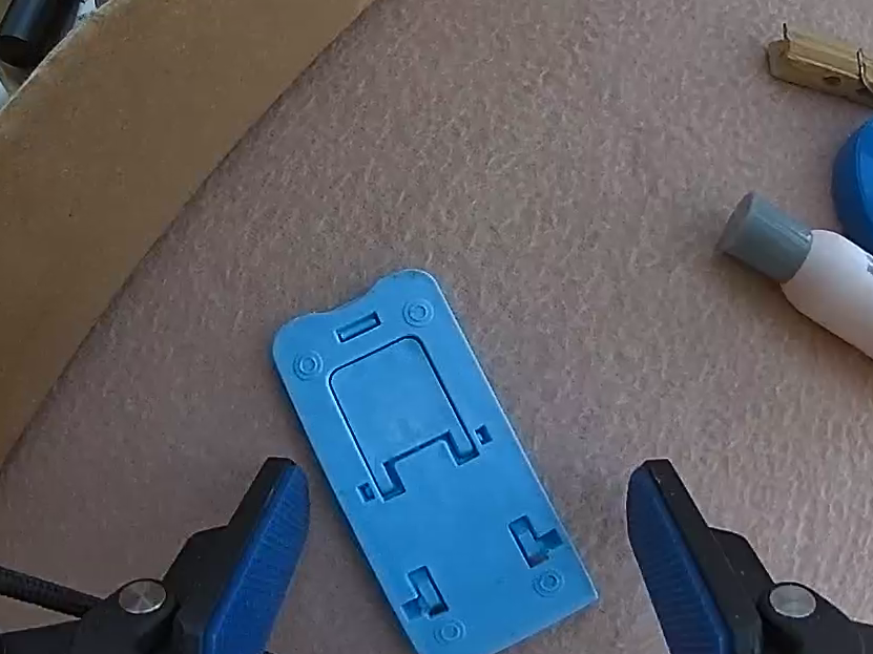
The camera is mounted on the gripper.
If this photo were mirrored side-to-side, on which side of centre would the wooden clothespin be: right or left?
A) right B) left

B

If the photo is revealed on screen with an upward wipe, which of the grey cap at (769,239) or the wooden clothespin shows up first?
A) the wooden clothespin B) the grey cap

B

